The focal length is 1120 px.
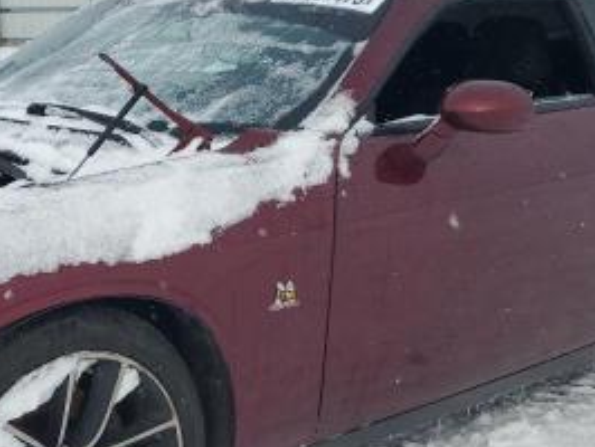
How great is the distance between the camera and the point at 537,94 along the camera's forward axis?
11.7ft

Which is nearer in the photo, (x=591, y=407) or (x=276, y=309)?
(x=276, y=309)

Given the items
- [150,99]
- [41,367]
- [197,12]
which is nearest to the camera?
[41,367]

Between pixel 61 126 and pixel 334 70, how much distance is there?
2.43ft

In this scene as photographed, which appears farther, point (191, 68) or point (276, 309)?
point (191, 68)

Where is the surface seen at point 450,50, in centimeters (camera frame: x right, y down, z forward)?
(44, -50, 337)

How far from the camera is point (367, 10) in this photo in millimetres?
3186

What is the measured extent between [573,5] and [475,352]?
4.13 ft

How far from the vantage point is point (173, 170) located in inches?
101

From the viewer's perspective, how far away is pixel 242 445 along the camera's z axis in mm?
2724

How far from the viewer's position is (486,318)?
128 inches

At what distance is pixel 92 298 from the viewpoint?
2347mm

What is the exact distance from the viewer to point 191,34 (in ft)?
10.9

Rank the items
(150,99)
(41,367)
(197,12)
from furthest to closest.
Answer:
(197,12), (150,99), (41,367)

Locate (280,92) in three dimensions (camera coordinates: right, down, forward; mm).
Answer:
(-47, -343, 2995)

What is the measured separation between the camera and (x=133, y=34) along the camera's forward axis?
349 cm

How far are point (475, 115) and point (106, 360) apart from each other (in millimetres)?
1129

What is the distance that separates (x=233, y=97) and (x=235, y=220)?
54cm

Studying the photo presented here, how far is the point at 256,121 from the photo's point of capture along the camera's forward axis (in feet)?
9.56

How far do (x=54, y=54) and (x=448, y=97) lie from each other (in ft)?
4.55

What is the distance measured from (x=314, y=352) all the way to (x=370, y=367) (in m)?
0.23

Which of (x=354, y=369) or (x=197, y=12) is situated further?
(x=197, y=12)

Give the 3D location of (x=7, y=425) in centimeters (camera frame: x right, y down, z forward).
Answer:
(-60, 42, 225)
